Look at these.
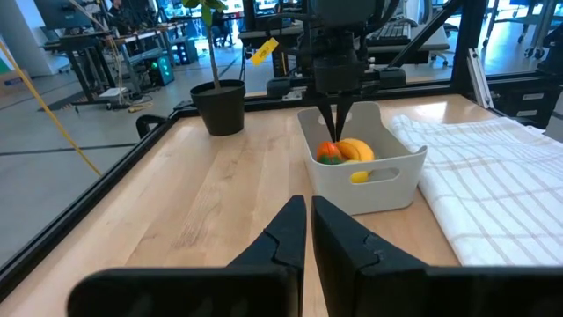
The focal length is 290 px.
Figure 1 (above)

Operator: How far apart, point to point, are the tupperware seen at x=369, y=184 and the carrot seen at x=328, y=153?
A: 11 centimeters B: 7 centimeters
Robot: A
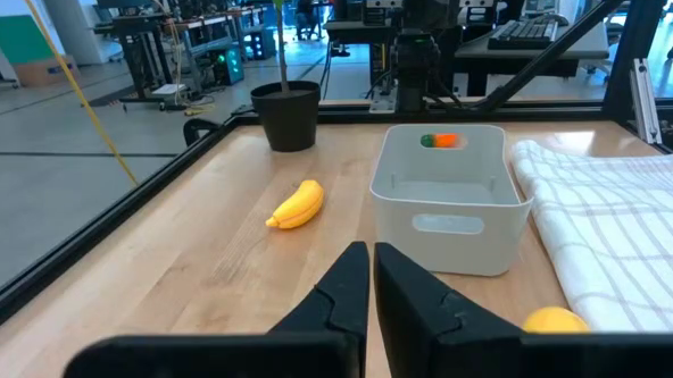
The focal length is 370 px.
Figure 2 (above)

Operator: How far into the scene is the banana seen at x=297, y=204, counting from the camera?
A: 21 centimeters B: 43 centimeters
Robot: B
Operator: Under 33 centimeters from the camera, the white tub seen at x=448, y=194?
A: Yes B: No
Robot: B
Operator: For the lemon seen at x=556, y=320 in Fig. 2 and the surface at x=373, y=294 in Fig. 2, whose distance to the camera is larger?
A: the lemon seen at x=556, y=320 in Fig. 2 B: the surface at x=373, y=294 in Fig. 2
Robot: B
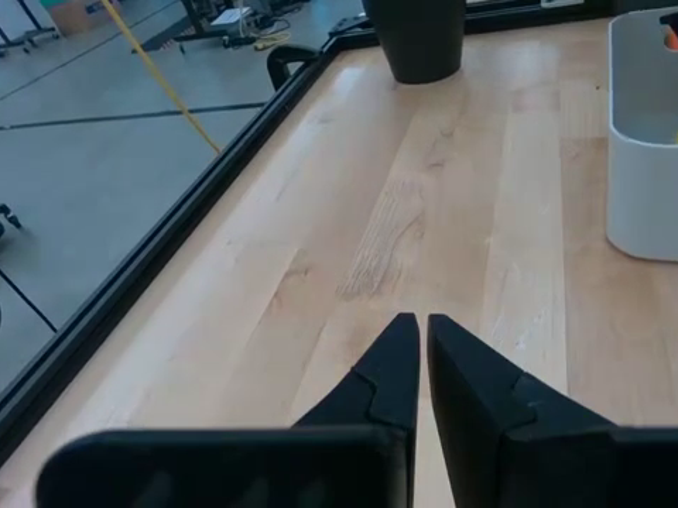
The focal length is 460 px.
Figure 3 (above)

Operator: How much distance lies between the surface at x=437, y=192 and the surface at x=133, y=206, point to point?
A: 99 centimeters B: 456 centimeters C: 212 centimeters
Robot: C
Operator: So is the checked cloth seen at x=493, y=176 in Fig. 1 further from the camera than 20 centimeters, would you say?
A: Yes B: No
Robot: A
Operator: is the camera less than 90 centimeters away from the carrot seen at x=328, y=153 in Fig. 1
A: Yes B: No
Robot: A
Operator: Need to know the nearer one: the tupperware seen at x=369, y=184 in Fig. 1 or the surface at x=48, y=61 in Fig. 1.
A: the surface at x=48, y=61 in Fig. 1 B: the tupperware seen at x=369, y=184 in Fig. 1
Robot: B
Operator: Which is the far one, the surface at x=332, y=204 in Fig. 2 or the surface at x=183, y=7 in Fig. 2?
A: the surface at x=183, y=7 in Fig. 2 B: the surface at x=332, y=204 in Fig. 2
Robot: A
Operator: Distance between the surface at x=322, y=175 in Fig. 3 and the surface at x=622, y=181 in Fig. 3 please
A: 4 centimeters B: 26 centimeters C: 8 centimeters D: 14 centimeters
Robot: B
